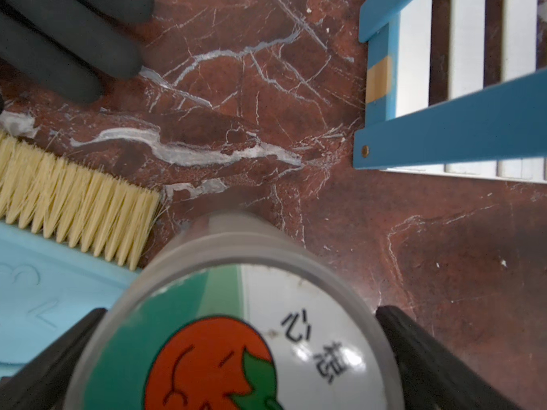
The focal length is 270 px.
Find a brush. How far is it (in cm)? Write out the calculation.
Location: (36, 191)
Opposite edges: (29, 228), (56, 155)
Size in pixels = sqrt((56 - 29)^2 + (228 - 155)^2) = 78 px
Real size ≈ 3.8 cm
Distance = focal length * real size / size in pixels = 270 * 3.8 / 78 = 13.2 cm
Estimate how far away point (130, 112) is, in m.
0.147
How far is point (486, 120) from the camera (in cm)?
8.1
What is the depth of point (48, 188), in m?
0.133
